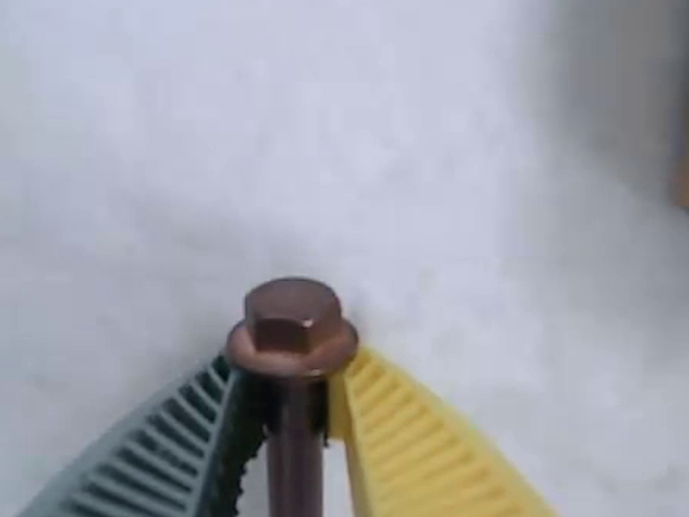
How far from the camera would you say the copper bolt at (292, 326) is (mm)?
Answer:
That's 112 mm.
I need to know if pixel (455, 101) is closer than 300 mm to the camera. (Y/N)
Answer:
Y
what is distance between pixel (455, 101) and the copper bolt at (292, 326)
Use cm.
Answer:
I get 6.5 cm.
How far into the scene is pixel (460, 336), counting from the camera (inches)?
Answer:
Around 5.8 in.
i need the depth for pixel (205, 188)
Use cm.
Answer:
14.8 cm or so.
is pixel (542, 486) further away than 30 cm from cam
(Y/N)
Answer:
N
